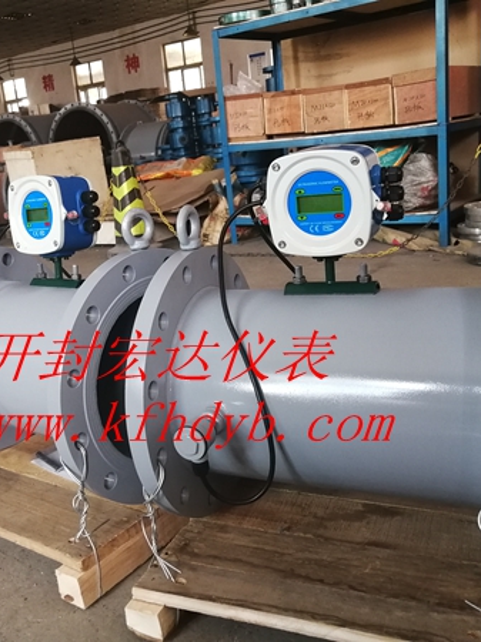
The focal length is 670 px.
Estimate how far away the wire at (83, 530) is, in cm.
95.6
